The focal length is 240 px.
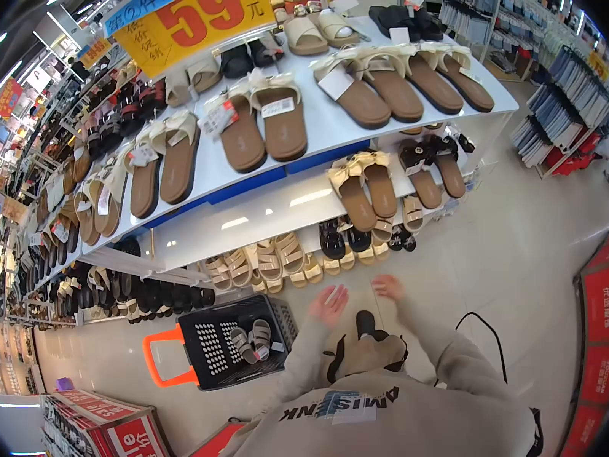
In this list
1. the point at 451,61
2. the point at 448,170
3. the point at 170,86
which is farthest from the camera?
the point at 448,170

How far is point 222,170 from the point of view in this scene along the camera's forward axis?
402 mm

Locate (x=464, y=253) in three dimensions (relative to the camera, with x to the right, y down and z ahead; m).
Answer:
(1.101, 0.165, 1.346)

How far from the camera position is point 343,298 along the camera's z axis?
0.57m

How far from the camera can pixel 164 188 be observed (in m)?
0.38

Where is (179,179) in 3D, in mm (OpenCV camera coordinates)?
(-226, -90, 378)

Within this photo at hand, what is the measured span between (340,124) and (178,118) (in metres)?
0.32

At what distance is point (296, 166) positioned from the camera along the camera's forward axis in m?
0.72

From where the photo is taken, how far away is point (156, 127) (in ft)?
1.28

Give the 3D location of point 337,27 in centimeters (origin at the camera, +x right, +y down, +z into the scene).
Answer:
(8.5, -50.3, 42.4)

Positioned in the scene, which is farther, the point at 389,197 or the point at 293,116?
the point at 389,197

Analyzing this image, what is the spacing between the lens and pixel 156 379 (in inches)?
25.75

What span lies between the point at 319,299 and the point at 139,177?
50.3cm

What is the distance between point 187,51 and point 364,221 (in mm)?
623

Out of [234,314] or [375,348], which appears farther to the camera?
[234,314]

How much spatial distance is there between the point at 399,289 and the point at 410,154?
0.39 meters

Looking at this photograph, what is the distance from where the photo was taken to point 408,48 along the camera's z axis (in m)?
0.34

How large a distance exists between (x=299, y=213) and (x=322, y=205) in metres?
0.08

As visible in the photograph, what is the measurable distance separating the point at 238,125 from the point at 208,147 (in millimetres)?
82

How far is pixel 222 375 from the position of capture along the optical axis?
38.63 inches

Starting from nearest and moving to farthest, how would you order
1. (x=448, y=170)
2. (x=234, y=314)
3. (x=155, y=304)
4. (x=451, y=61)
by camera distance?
(x=451, y=61) → (x=448, y=170) → (x=155, y=304) → (x=234, y=314)

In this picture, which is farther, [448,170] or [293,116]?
[448,170]

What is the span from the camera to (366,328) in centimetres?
132.1
